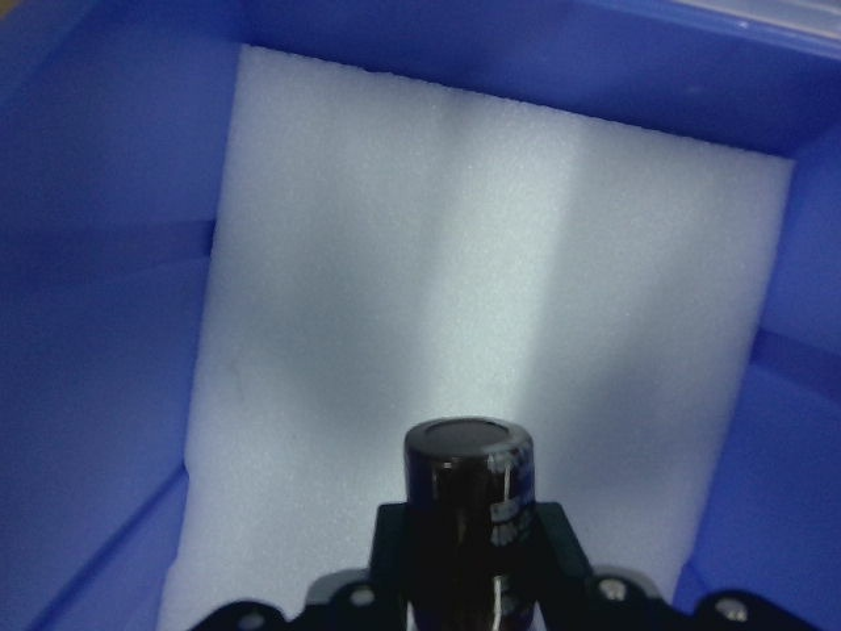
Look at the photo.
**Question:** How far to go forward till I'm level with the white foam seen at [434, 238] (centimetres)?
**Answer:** 5.9 centimetres

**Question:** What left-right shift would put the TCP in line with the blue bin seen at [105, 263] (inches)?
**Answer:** Left 3.6 inches

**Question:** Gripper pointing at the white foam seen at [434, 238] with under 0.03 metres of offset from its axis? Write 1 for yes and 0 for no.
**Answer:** 0

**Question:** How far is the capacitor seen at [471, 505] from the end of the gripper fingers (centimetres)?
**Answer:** 3.5 centimetres

